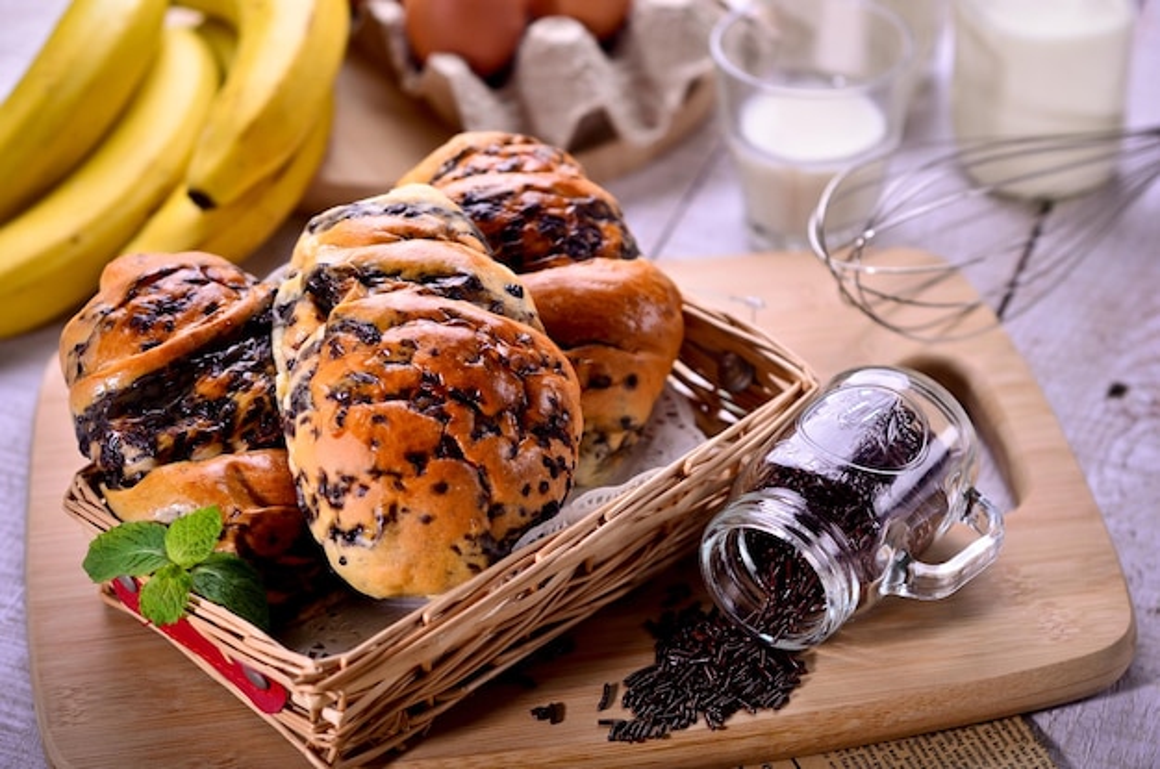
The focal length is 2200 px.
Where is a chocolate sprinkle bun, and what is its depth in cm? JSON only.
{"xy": [419, 397], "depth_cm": 59.8}
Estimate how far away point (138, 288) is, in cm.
65.0
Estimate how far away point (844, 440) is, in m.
0.655
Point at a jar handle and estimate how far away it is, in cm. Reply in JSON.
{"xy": [958, 564], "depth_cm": 64.5}
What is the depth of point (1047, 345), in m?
0.814
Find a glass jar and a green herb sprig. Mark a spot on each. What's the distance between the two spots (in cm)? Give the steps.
Glass jar: pixel (849, 508), depth ≈ 64.3 cm
Green herb sprig: pixel (178, 567), depth ≈ 60.6 cm
Difference across the image ≈ 19.0 cm
Depth difference = 64.3 − 60.6 = 3.7 cm
Straight-line distance = √(difference across the image² + depth difference²) = √(19.0² + 3.7²) = 19.4 cm
